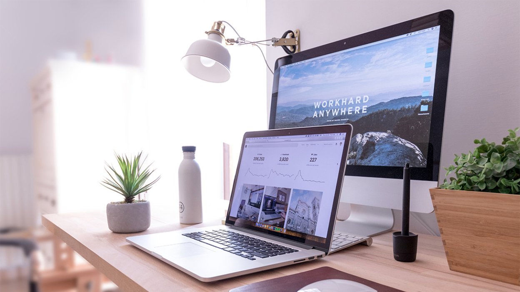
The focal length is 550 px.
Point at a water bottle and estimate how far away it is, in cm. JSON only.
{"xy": [189, 189], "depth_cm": 137.4}
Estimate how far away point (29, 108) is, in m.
0.880
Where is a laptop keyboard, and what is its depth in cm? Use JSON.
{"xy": [239, 243], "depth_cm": 110.0}
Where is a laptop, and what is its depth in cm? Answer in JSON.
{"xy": [268, 207], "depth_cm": 118.8}
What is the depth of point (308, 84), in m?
1.378
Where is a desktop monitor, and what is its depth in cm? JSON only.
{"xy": [375, 112], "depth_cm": 123.0}
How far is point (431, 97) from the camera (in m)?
1.127
